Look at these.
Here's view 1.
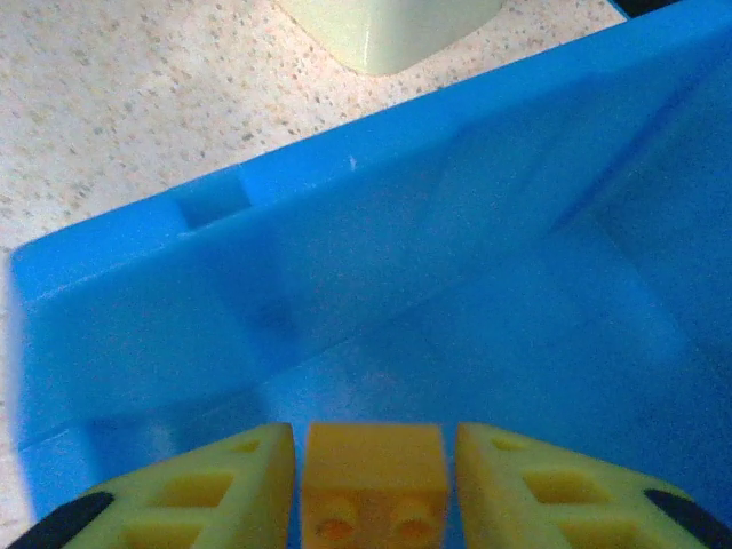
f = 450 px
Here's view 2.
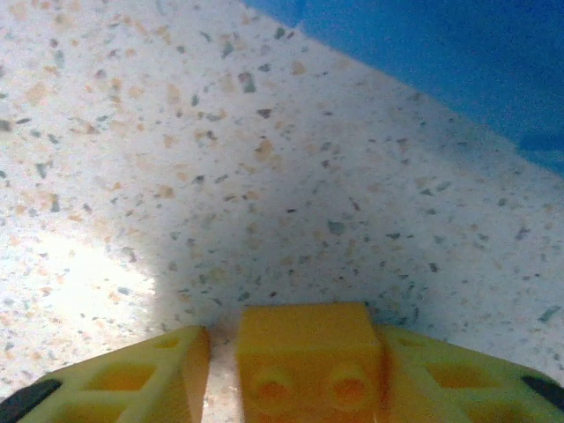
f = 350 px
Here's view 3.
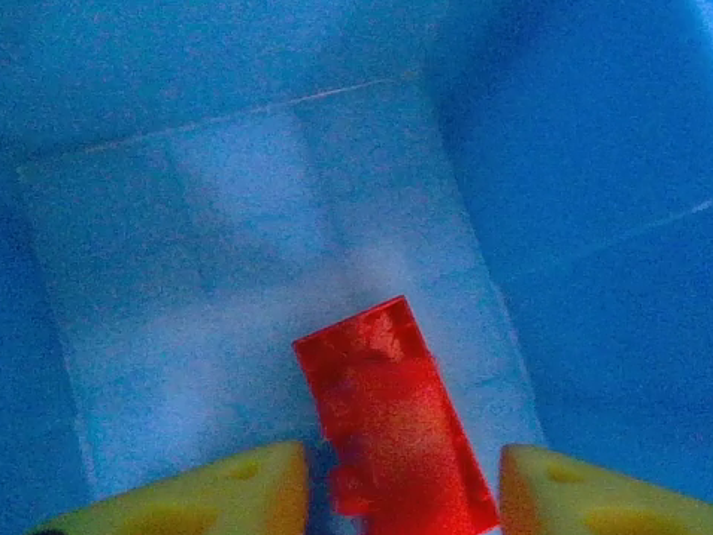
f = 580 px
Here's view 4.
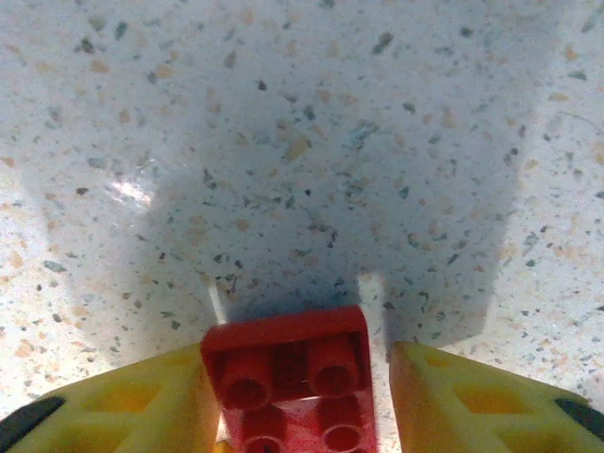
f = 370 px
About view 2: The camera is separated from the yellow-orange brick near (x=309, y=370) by three inches.
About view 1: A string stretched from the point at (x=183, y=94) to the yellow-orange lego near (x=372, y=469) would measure eight inches.
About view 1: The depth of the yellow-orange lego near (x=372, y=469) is three inches.
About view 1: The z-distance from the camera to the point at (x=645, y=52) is four inches.
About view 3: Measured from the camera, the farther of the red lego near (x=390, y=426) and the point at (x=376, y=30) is the point at (x=376, y=30).
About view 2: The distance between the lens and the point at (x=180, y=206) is three inches.
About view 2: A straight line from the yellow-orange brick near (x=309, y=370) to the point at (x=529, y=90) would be three inches long.
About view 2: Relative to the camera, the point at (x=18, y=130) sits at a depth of three inches.
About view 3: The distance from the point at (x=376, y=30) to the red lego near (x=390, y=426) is four inches.
